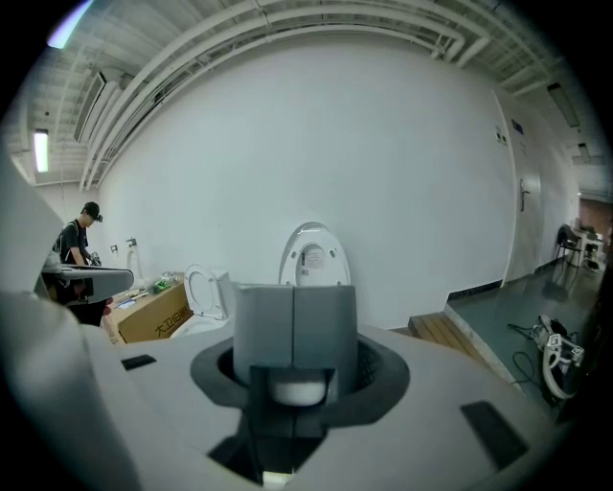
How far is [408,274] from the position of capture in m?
0.909

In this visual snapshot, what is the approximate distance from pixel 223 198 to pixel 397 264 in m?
1.352

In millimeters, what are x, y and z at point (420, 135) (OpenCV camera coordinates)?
(796, -769, 677)

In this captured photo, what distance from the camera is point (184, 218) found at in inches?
42.02

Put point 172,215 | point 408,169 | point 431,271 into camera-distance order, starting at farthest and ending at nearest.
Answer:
point 172,215 > point 431,271 > point 408,169

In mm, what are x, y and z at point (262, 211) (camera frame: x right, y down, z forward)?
(-278, -253, 957)

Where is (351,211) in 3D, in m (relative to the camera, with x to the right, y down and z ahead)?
(0.302, -0.234, 0.877)

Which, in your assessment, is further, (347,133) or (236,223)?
(236,223)

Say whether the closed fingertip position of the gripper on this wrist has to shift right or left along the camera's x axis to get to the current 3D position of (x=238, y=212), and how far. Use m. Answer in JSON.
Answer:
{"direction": "left", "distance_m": 0.469}

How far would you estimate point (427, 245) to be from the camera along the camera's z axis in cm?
84.2

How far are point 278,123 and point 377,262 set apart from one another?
3.864 ft

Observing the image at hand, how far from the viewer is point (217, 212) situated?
3.308 ft

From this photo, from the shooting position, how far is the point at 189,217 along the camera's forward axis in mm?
1057

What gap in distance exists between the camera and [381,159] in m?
0.774

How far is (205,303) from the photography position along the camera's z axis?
3.047 feet

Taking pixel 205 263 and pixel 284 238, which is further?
pixel 205 263

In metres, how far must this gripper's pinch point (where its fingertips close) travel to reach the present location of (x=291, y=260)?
0.753

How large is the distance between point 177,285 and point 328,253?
123.4 cm

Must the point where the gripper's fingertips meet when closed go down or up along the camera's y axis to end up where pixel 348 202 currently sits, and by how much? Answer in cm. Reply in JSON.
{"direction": "up", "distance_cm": 34.0}

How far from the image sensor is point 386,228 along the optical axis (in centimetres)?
86.7

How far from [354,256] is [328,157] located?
667 mm

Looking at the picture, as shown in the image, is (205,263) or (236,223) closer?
(236,223)

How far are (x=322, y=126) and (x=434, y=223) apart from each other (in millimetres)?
1010

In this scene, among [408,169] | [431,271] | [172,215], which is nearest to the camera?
[408,169]

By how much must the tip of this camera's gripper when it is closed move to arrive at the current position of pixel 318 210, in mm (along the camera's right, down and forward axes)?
(103, -295, 799)

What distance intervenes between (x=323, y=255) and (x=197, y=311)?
107.1 centimetres

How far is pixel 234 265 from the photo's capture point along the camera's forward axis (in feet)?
3.564
